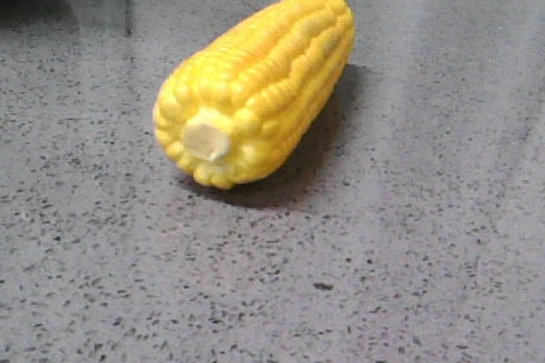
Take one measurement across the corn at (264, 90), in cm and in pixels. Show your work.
Physical span ≈ 4.9 cm
Edge pixels: (225, 33), (299, 141)
Span in pixels = √((299 − 225)² + (141 − 33)²) = 131 px
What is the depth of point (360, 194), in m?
0.245
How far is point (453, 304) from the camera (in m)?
0.202
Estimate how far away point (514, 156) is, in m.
0.297
